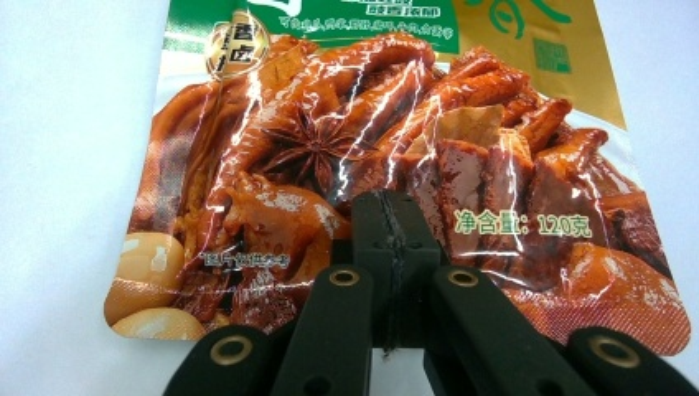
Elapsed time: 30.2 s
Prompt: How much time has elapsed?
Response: 30.2 s

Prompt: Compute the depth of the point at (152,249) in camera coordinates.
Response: It's roughly 108 mm from the lens.

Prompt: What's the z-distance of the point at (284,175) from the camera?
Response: Around 112 mm.

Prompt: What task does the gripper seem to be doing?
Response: Picking up a food packet

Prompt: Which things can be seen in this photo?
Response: A printed food packet, a black gripper and a plain white surface are in view.

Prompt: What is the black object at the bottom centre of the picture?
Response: It is a black robot gripper with jointed fingers.

